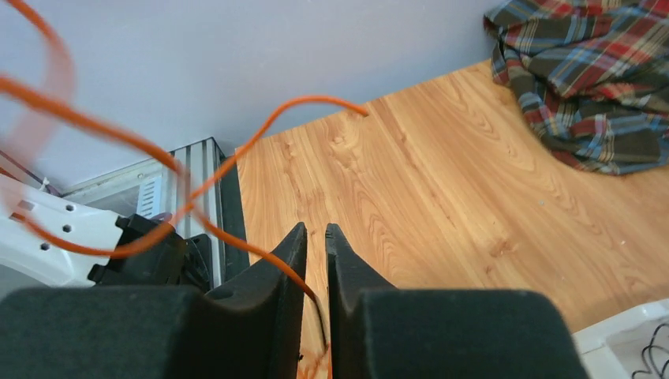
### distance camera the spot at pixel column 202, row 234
46.4 cm

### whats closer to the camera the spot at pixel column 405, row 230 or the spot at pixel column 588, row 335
the spot at pixel column 588, row 335

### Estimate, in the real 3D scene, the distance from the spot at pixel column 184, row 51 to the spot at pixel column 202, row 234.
26.5 cm

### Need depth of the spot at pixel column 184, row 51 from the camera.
49.0 cm

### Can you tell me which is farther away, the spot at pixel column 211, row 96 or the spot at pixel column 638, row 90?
the spot at pixel column 211, row 96

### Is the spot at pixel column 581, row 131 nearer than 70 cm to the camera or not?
yes

